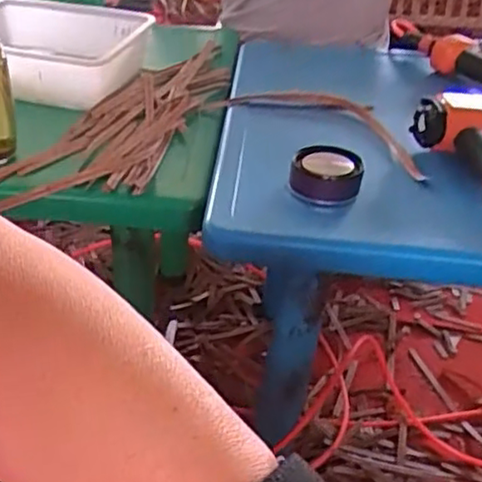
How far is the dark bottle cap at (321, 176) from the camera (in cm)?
71.1
